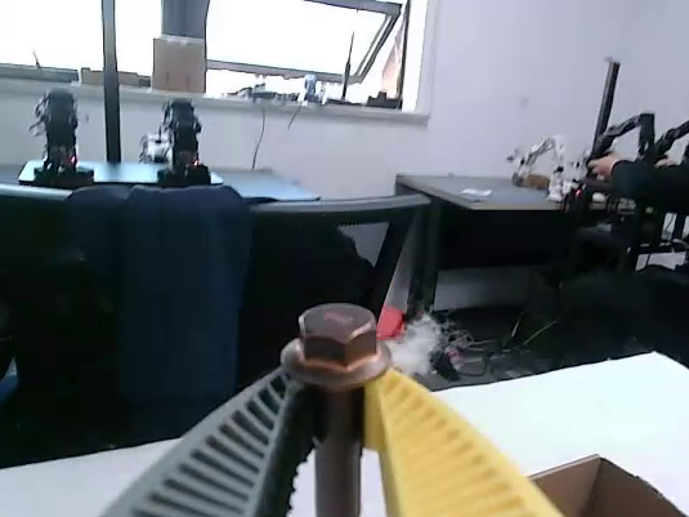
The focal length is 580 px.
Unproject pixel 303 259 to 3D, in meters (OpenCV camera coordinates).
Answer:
(-0.046, 0.001, 0.651)

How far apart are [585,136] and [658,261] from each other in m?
0.904

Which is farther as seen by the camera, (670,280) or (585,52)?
(585,52)

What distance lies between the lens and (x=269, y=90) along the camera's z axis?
6.826ft

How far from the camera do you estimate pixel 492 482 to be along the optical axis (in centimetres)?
8.0

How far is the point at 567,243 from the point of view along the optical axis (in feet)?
6.442

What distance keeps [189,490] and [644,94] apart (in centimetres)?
295.0

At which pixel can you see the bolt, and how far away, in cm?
[335, 454], 11.4 cm

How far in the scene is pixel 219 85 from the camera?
6.905 ft

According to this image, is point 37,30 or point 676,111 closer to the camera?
point 37,30

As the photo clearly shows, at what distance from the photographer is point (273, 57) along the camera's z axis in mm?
2150

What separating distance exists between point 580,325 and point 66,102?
1.480 meters

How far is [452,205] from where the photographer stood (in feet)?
6.928

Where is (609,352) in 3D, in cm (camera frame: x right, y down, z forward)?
(79.0, 28.0, 171.2)

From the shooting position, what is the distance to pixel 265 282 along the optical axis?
2.087 ft

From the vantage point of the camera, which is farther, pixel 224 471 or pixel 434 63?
pixel 434 63

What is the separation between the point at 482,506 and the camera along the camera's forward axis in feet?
0.251

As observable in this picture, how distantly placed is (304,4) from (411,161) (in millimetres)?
705
